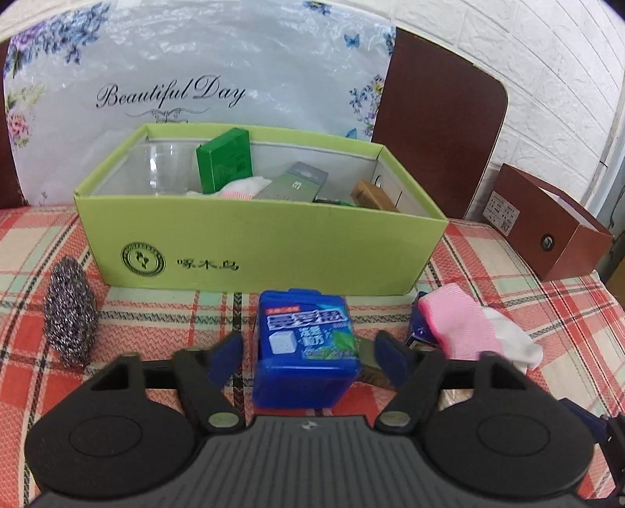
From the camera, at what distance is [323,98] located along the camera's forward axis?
0.928 ft

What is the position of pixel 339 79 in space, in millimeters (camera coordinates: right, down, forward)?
(34, -202, 270)

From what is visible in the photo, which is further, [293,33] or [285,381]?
[293,33]

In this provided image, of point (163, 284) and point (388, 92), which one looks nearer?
point (163, 284)

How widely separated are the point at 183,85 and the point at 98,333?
0.820 feet

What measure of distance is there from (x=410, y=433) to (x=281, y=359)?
3.45 inches

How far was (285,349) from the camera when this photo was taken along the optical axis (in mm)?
140

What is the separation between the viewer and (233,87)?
0.840 feet

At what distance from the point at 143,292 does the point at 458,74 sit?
16.85 inches

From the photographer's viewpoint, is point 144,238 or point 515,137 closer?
point 144,238

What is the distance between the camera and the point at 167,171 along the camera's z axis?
0.966 ft

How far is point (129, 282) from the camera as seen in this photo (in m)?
0.203

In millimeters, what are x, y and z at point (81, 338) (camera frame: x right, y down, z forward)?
(-148, 48, 141)

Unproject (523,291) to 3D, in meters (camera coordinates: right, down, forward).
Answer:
(0.285, 0.036, 0.307)

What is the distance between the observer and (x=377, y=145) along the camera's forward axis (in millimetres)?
313

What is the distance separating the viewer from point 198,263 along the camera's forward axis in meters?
0.200

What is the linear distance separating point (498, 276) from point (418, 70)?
10.87 inches

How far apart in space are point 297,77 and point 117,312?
0.924ft

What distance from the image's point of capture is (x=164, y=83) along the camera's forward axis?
9.18 inches

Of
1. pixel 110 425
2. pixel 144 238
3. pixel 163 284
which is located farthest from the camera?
pixel 163 284

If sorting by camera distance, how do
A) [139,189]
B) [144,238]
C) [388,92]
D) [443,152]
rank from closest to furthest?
[144,238] < [139,189] < [388,92] < [443,152]

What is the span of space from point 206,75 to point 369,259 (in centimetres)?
24.5

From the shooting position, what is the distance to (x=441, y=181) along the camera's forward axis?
0.383m
